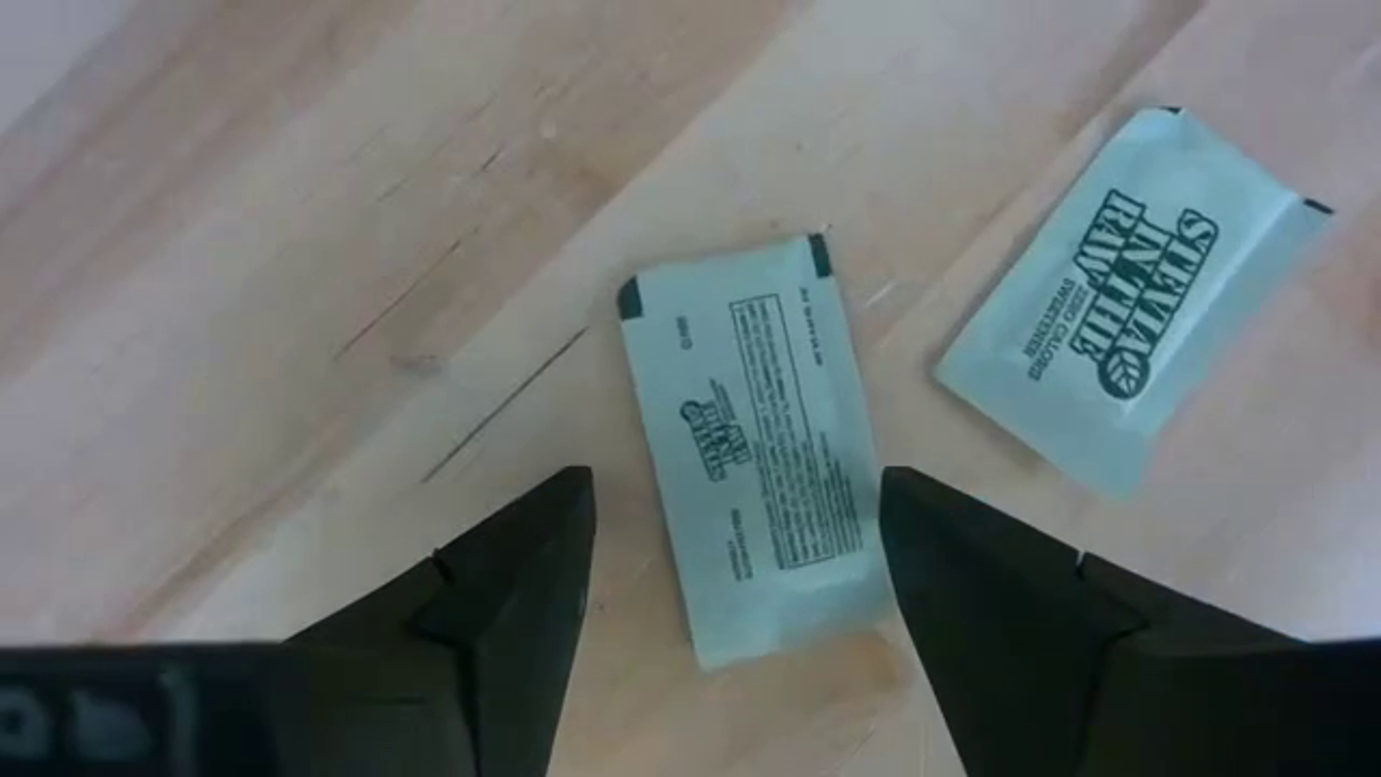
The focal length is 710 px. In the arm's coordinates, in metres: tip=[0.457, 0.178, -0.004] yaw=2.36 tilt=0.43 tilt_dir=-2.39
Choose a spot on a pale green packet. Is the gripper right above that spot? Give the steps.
Pale green packet: at (1177, 234)
Where the gripper would land: (749, 507)
Offset right in the picture ≈ 0.072 m
Offset up in the picture ≈ 0.045 m
Picture right, in the arm's axes = (cos(yaw), sin(yaw)) = (cos(2.36), sin(2.36)) = (-0.710, 0.704)
Picture up, in the arm's axes = (-sin(yaw), cos(yaw)) = (-0.704, -0.710)
Move = offset right * picture right + offset up * picture up = 0.072 * (-0.710, 0.704) + 0.045 * (-0.704, -0.710) = (-0.083, 0.019) m
Target = tip + move = (0.457, 0.178) + (-0.083, 0.019) = (0.374, 0.197) m
Length of the move = sqrt((-0.083)^2 + 0.019^2) = 0.085 m
Lined up (within 0.02 m)? 0.085 >= 0.02, so no
